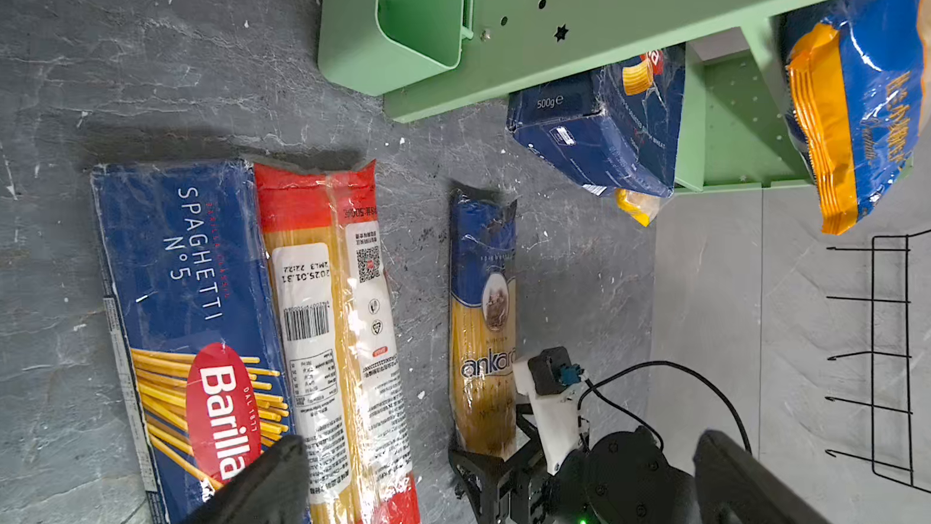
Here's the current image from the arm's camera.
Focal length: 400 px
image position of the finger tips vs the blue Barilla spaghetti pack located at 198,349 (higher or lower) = lower
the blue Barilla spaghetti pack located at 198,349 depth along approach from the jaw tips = 10.5 cm
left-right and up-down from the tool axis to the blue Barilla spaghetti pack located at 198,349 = 16.3 cm to the left, then 6.1 cm down
